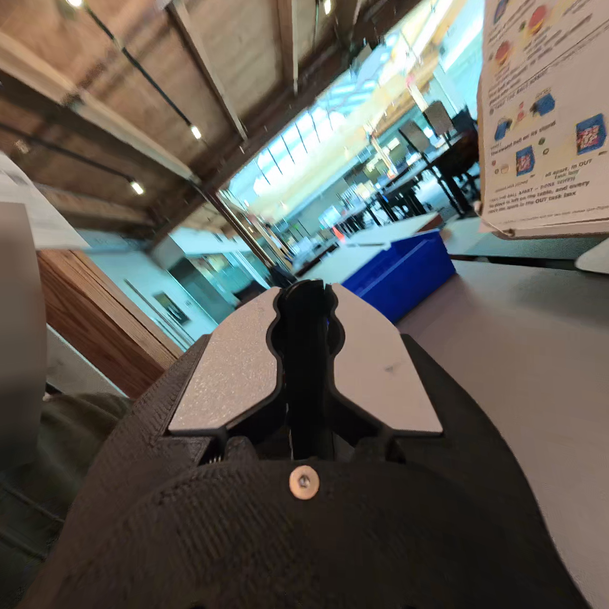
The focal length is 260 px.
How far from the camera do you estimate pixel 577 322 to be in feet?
0.924

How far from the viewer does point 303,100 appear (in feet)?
15.658

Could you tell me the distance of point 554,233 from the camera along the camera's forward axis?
10.18 inches

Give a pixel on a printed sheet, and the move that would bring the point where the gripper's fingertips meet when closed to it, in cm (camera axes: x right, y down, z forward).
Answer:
(543, 115), offset (24.4, -18.5, 11.7)

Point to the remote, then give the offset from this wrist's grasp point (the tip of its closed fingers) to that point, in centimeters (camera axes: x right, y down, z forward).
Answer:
(303, 362), offset (-0.1, 3.6, -2.3)

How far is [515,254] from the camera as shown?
46.2 cm

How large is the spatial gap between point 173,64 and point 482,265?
401.6cm

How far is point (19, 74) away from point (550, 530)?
3.318m

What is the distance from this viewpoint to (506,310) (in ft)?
1.200

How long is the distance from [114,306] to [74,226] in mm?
4387

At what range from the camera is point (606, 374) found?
0.738 ft

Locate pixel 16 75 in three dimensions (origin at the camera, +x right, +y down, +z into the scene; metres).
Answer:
(-2.065, -1.639, 1.833)

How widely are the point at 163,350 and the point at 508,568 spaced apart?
109.3cm

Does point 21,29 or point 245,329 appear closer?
point 245,329

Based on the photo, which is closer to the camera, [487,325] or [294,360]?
[294,360]

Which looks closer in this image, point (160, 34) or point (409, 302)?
point (409, 302)

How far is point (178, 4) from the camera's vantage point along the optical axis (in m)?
2.170

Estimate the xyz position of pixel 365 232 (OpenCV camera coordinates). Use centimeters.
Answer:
(42.8, -50.5, 178.2)

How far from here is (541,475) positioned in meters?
0.200
